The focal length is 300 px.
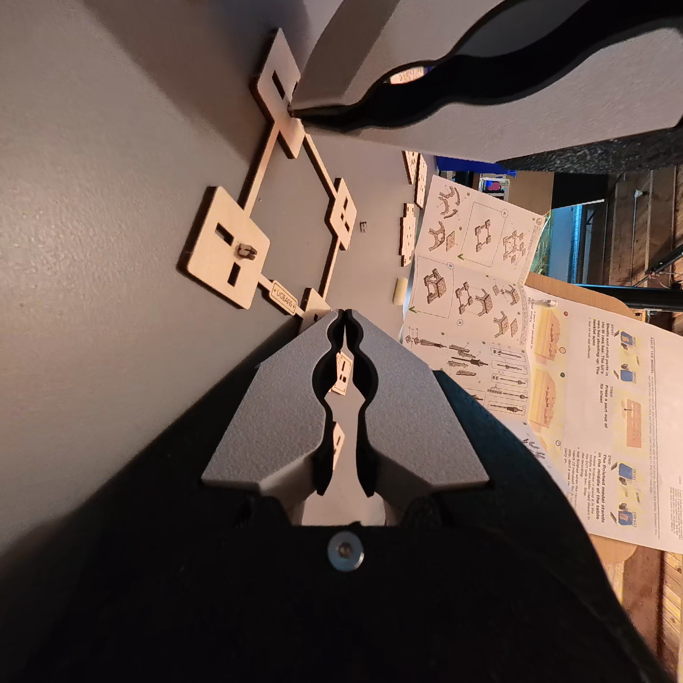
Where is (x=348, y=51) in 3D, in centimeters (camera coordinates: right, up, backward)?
(0.2, 7.4, -7.7)

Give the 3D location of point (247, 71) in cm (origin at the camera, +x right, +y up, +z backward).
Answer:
(-2.7, 7.8, -8.7)

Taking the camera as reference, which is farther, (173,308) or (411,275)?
(411,275)

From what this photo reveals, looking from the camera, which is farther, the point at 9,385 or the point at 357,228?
the point at 357,228

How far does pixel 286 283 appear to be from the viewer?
119mm

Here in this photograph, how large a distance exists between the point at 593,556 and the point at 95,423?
0.096 meters

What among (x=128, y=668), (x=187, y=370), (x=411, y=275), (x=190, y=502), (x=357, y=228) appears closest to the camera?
(x=128, y=668)

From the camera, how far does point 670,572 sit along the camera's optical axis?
3594 millimetres

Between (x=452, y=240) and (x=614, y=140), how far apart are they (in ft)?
0.961

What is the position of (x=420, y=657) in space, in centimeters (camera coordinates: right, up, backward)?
(1.0, -4.1, -4.0)

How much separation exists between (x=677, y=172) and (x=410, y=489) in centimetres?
704.7

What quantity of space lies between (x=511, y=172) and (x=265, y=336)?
448 millimetres

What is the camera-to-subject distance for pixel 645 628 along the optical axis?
3.727m

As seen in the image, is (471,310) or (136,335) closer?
(136,335)

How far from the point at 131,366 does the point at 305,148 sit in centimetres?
10.1

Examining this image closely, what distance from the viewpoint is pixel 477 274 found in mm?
374

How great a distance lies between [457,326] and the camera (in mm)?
354

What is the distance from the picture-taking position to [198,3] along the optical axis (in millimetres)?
71

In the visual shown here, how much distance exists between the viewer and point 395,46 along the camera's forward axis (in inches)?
2.82

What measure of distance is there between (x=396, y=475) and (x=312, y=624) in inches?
1.24

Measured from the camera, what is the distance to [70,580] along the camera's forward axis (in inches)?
2.43

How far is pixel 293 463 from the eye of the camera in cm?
6.7

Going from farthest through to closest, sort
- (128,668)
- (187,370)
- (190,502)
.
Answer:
(187,370)
(190,502)
(128,668)
